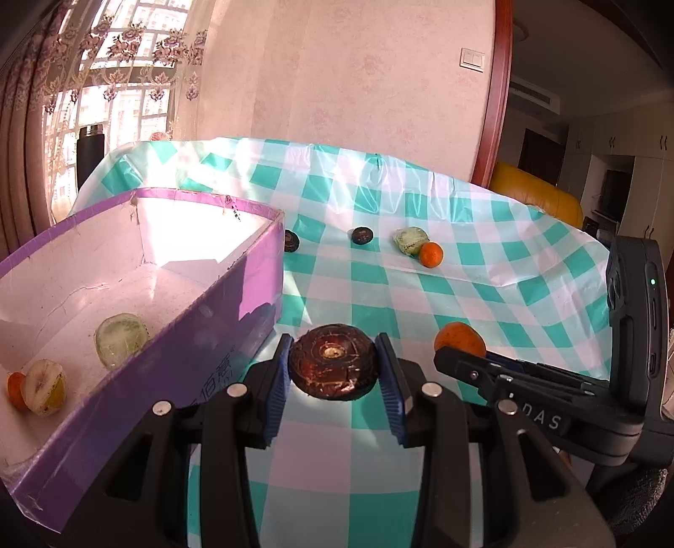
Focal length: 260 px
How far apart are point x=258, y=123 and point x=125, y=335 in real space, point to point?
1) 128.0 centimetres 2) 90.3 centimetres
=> 2)
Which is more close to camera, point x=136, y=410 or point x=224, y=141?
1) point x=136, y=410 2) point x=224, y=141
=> 1)
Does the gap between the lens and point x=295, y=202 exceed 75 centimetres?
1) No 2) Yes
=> 1)
